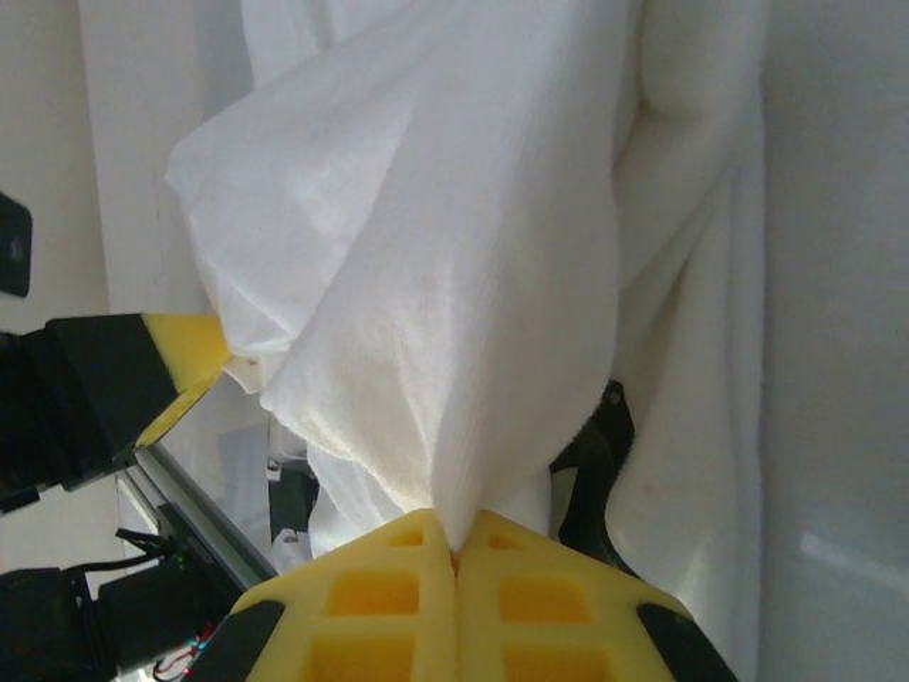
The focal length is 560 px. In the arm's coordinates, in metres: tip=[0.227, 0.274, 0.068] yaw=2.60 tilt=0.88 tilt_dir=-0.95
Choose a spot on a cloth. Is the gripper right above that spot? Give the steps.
Cloth: at (477, 212)
Spot straight below the gripper: (611, 471)
Offset right in the image ~ 0.007 m (measured in the arm's xy plane; from this camera angle, the point appears left of the landing spot)
Offset up in the image ~ 0.054 m
Image right, in the arm's axes = (cos(yaw), sin(yaw)) = (cos(2.60), sin(2.60)) = (-0.857, 0.516)
Image up, in the arm's axes = (-sin(yaw), cos(yaw)) = (-0.516, -0.857)
Move = offset right * image right + offset up * image up = 0.007 * (-0.857, 0.516) + 0.054 * (-0.516, -0.857) = (-0.034, -0.043) m
New position = tip + move = (0.227, 0.274) + (-0.034, -0.043) = (0.193, 0.231) m
Distance to move = sqrt((-0.034)**2 + (-0.043)**2) = 0.055 m
Lined up (within 0.02 m)? 0.055 >= 0.02, so no
